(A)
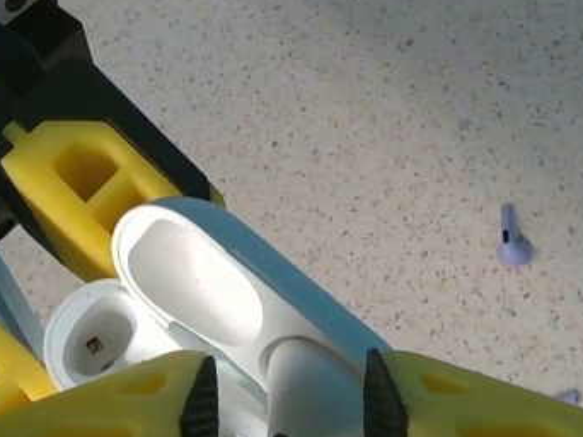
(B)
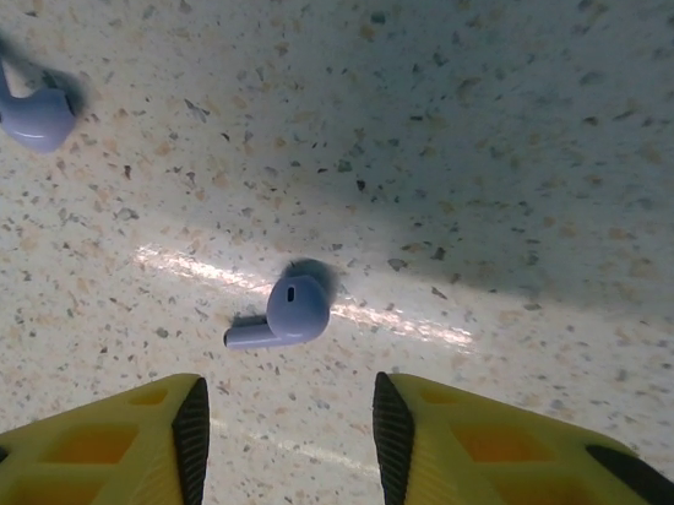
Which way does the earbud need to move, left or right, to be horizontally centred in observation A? Left
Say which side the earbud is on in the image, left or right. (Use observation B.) Left
